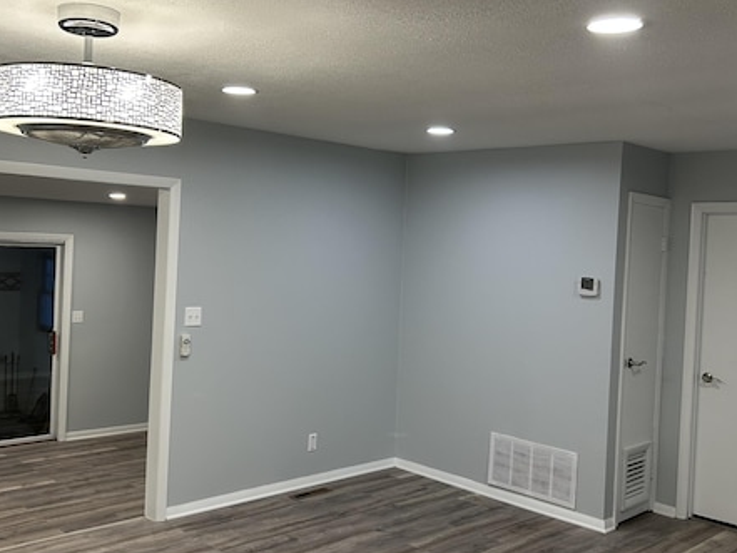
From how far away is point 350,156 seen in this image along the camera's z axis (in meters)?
5.73

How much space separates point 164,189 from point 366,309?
1.93 metres

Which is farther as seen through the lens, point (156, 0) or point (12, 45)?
point (12, 45)

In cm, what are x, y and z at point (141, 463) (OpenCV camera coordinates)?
(-182, 150, 629)

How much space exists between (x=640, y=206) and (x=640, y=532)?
2058 mm

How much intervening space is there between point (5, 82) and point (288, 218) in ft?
10.6

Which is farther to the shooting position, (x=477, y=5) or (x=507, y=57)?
(x=507, y=57)

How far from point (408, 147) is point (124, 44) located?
3.06 meters

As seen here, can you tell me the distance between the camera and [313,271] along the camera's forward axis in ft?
18.2

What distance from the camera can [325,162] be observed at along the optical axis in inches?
218

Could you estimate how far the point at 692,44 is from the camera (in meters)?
2.71

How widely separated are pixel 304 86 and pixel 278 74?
255 mm

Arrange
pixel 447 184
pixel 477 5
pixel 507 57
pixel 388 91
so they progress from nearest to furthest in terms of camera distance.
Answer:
pixel 477 5, pixel 507 57, pixel 388 91, pixel 447 184

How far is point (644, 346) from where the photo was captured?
17.7ft

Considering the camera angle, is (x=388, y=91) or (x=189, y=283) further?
(x=189, y=283)

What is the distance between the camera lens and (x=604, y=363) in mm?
5103

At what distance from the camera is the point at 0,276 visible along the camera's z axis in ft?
22.8

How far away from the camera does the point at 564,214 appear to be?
531 cm

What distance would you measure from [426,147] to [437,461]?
2343mm

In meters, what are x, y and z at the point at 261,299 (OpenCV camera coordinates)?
(-0.71, 0.15, 5.24)

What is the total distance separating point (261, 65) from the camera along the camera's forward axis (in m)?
3.25

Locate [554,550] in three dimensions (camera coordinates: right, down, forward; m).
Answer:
(1.07, 1.59, 4.74)

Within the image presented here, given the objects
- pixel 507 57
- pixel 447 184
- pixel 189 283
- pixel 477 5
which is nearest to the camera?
pixel 477 5
